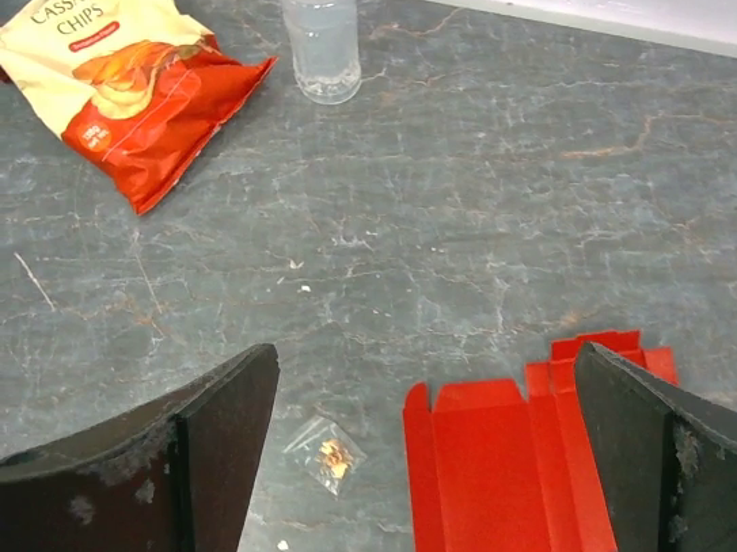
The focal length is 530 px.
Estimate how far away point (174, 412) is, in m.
0.096
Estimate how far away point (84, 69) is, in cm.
46.4
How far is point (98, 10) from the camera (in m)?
0.479
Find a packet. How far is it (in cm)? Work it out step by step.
Pixel: (130, 82)
Edge pixels: (59, 136), (178, 13)
Size in the image = √((178 - 59)² + (136 - 13)²) = 171 px
Real size ≈ 15.1 cm
Depth = focal length × real size / size in the image = 530 × 15.1 / 171 = 46.8 cm
